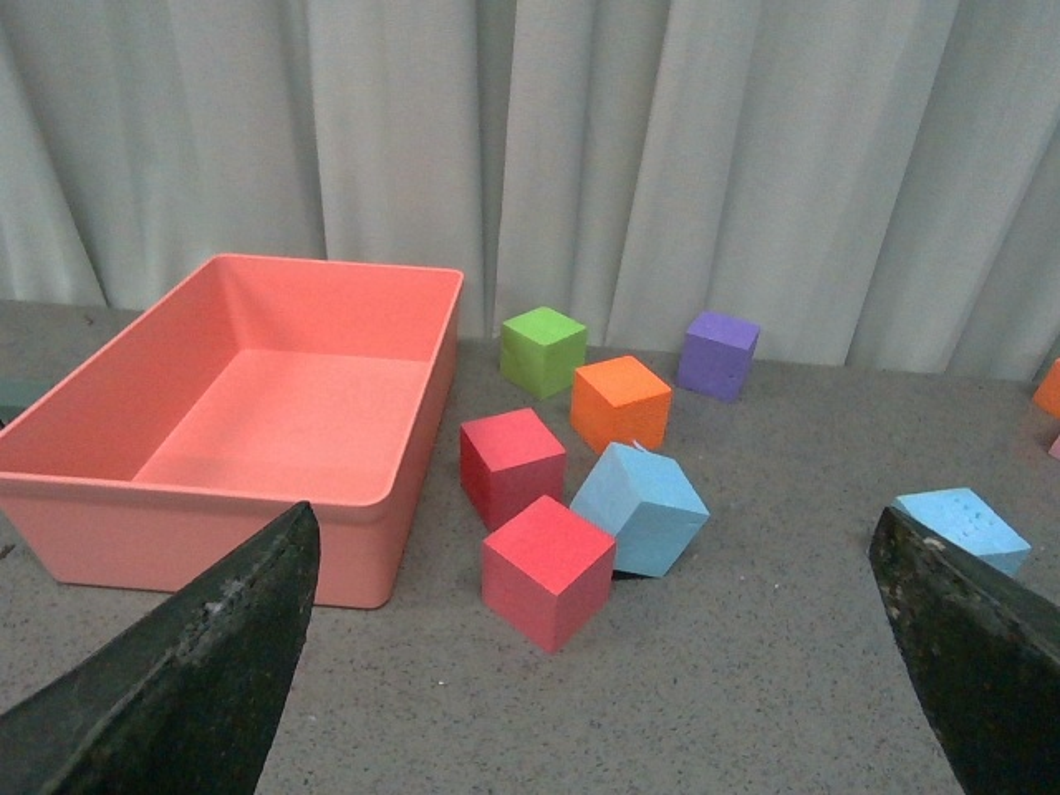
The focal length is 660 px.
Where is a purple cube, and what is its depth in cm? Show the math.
Location: (719, 340)
Edge pixels: (707, 393), (726, 316)
Span in pixels = sqrt((726 - 707)^2 + (393 - 316)^2) = 79 px
Actual span: about 7.9 cm
Distance = focal length * actual span / span in pixels = 660 * 7.9 / 79 = 66.0 cm
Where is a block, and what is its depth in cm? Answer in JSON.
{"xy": [547, 562], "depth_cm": 39.0}
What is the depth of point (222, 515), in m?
0.371
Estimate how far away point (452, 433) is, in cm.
58.6
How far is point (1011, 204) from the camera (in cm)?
61.2
